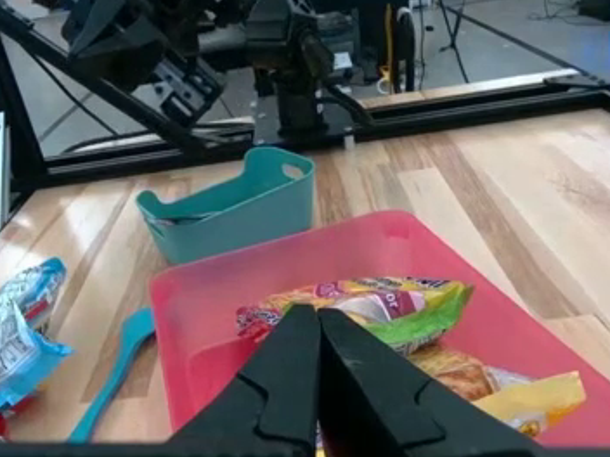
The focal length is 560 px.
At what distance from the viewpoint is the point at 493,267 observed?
1.468 feet

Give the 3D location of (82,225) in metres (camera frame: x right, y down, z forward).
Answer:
(-0.246, -0.003, 0.607)

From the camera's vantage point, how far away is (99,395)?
35.9cm

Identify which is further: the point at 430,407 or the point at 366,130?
the point at 366,130

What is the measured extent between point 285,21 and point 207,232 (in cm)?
29.4

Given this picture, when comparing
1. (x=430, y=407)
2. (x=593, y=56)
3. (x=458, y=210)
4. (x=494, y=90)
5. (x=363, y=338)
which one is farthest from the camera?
(x=593, y=56)

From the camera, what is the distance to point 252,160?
567 mm

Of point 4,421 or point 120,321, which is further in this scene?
point 120,321

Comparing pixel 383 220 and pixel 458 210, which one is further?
pixel 458 210

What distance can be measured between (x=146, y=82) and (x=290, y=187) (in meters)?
0.15

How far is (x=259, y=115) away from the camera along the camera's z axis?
2.521ft

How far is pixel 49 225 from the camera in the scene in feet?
2.03

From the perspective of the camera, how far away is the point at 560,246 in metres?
0.46

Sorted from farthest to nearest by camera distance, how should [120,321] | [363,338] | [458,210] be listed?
[458,210] → [120,321] → [363,338]

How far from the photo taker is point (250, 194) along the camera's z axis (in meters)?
0.57

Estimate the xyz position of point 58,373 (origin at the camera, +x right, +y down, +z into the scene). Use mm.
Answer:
(-180, 105, 397)

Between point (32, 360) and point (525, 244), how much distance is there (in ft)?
1.25

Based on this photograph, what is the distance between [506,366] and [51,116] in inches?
141.51

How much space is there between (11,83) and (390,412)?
2.394 ft

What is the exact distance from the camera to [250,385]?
7.1cm

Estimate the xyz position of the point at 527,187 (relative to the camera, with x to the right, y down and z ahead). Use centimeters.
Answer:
(21.1, -3.9, 55.5)

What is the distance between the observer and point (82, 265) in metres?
0.53

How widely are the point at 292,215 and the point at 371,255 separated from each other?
4.44 inches
